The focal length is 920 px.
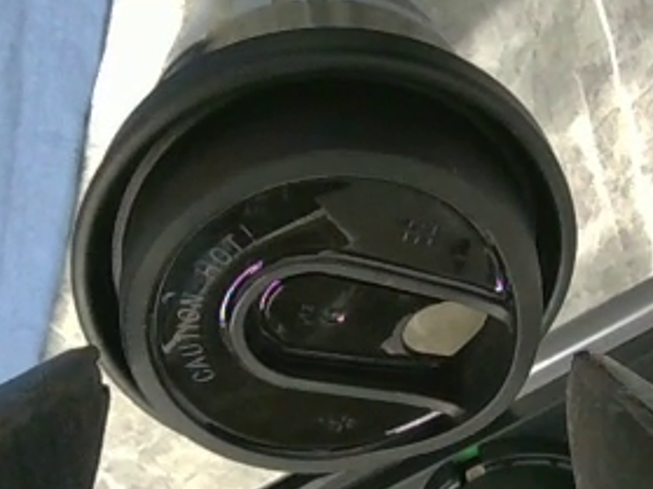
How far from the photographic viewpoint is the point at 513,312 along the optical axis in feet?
0.500

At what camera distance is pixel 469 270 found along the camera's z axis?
14.9 cm

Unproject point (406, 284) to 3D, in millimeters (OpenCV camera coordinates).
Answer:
(13, 6, 148)

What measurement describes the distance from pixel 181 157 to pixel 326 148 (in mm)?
23

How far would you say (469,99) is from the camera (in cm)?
13.9

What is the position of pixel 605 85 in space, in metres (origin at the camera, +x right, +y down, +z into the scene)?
(0.077, -0.044, 0.251)

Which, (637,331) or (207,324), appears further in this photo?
(637,331)

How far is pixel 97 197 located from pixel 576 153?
16.1 centimetres

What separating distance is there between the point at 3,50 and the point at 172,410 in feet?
0.391

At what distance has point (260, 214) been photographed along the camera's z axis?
5.40 inches

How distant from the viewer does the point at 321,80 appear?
0.137 meters

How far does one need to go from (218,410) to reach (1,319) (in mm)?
142

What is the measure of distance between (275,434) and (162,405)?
0.022 meters

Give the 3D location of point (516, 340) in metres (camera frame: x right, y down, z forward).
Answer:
(0.032, 0.016, 0.155)

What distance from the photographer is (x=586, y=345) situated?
0.310m

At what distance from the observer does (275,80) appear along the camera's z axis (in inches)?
5.35

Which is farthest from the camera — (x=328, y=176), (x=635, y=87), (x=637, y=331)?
(x=637, y=331)

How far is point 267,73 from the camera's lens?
0.135 m

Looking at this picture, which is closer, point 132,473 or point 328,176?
point 328,176

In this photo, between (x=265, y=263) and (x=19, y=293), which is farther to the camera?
(x=19, y=293)

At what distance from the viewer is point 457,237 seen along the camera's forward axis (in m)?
0.144

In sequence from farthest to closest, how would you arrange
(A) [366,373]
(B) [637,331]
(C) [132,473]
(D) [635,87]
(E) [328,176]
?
1. (C) [132,473]
2. (B) [637,331]
3. (D) [635,87]
4. (A) [366,373]
5. (E) [328,176]
